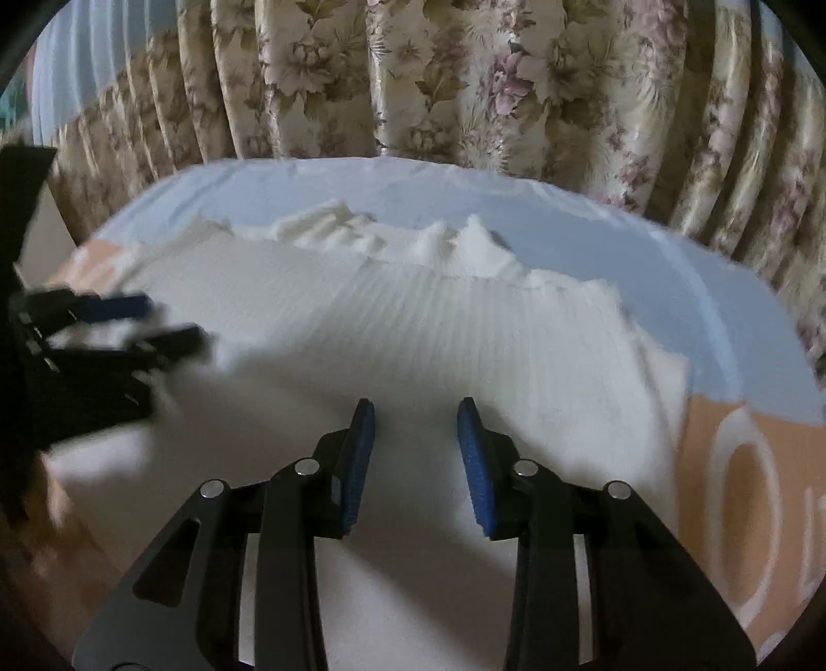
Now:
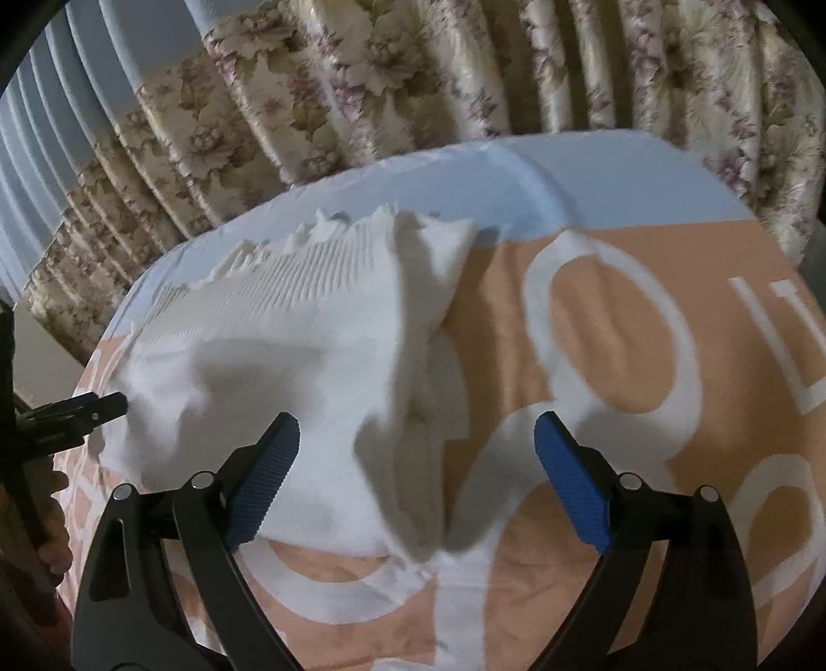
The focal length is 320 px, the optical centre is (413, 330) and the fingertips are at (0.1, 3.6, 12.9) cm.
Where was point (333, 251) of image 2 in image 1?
[509, 301]
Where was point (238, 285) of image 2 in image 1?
[340, 277]
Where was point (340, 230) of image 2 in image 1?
[515, 272]
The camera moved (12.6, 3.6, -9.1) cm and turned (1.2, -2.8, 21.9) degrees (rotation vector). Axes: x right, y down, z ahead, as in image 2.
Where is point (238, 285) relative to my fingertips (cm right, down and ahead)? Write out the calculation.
Match in image 1: (340, 277)
Lens distortion: too large to triangulate
Estimated depth ≈ 29.0 cm
Right of the camera ≈ -18.0 cm
Down from the camera ≈ -4.6 cm
Offset = (right, down, depth) - fingertips = (-18.0, -4.6, 29.0) - (0.1, 3.6, 12.9) = (-18.1, -8.2, 16.1) cm
Would closing now pinch that exact spot? no
